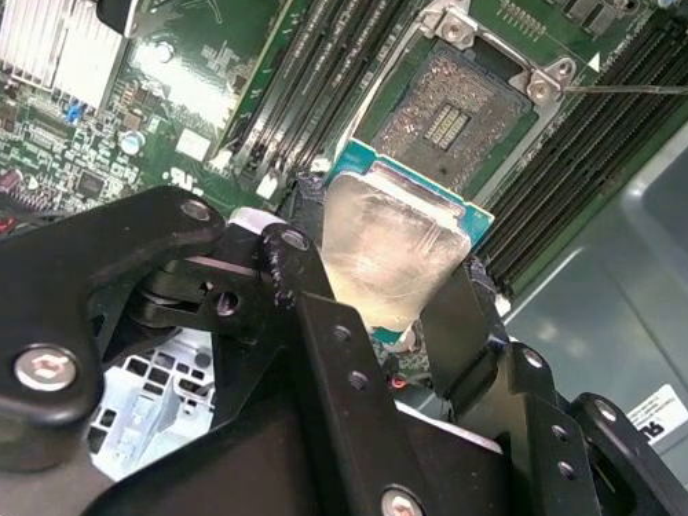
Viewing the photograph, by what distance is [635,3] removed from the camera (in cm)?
21.9

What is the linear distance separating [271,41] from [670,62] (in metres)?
0.165

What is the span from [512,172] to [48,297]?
228 mm

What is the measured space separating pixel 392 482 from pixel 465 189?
0.213 meters

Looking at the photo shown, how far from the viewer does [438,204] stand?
14.2 centimetres

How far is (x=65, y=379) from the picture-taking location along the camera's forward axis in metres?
0.061

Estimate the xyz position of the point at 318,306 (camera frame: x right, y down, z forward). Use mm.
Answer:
(-4, 8, 91)

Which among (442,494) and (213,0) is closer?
(442,494)

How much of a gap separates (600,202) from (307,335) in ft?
0.751

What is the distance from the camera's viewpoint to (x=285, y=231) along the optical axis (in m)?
0.116

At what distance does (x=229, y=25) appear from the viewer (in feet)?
0.748

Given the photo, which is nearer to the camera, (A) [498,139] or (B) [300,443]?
(B) [300,443]

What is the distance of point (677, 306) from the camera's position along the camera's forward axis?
0.207 metres

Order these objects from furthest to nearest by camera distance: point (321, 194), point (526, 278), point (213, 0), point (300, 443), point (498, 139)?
point (526, 278)
point (498, 139)
point (213, 0)
point (321, 194)
point (300, 443)

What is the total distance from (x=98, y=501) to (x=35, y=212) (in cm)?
25.3

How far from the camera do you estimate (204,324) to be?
0.104 metres

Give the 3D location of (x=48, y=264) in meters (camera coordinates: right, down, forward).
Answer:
(-0.040, 0.001, 0.074)

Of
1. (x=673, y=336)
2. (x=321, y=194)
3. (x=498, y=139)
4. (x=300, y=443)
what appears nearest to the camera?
(x=300, y=443)

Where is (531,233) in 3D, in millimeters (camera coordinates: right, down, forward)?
(94, -12, 273)

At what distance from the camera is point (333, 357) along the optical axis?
0.263 ft

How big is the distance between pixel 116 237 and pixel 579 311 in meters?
0.223

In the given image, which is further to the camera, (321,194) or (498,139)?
(498,139)

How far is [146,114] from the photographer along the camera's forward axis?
24.9 cm
